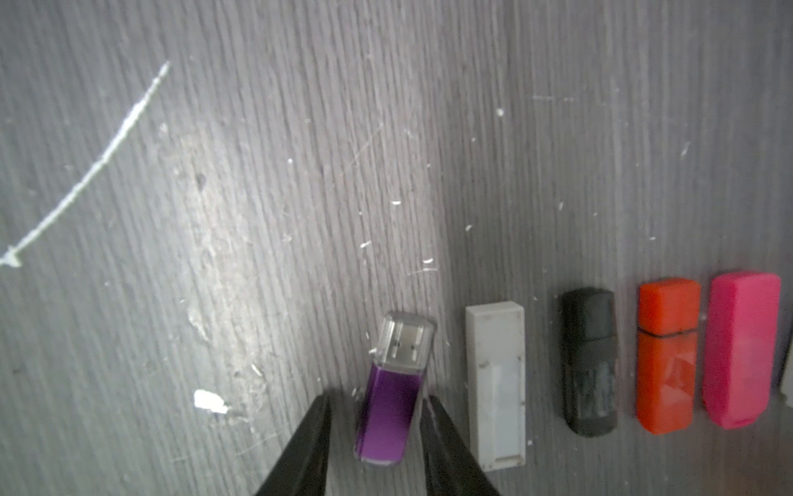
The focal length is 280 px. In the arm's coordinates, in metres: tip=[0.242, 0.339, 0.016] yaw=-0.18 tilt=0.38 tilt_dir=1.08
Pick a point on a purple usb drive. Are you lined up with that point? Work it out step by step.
Purple usb drive: pixel (388, 412)
Going straight down, the gripper lands at: (383, 408)
Error right in the picture ≈ 0.001 m
Error up in the picture ≈ 0.001 m
Picture right, in the arm's axes = (cos(yaw), sin(yaw)) = (cos(-0.18), sin(-0.18)) = (0.984, -0.179)
Picture up, in the arm's axes = (-sin(yaw), cos(yaw)) = (0.179, 0.984)
Move = error right × picture right + error up × picture up = 0.001 × (0.984, -0.179) + 0.001 × (0.179, 0.984) = (0.001, 0.001) m
Target = tip + move = (0.242, 0.339) + (0.001, 0.001) = (0.243, 0.340) m
Length of the move = √(0.001² + 0.001²) = 0.001 m
Lined up (within 0.02 m)? 0.001 < 0.02, so yes
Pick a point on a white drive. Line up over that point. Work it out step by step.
White drive: pixel (498, 386)
Going straight down, the gripper lands at: (383, 408)
Error right in the picture ≈ 0.038 m
Error up in the picture ≈ 0.008 m
Picture right, in the arm's axes = (cos(yaw), sin(yaw)) = (cos(-0.18), sin(-0.18)) = (0.984, -0.179)
Picture up, in the arm's axes = (-sin(yaw), cos(yaw)) = (0.179, 0.984)
Move = error right × picture right + error up × picture up = 0.038 × (0.984, -0.179) + 0.008 × (0.179, 0.984) = (0.039, 0.001) m
Target = tip + move = (0.242, 0.339) + (0.039, 0.001) = (0.281, 0.340) m
Length of the move = √(0.039² + 0.001²) = 0.039 m
Lined up to begin with (within 0.02 m)? 0.039 ≥ 0.02, so no
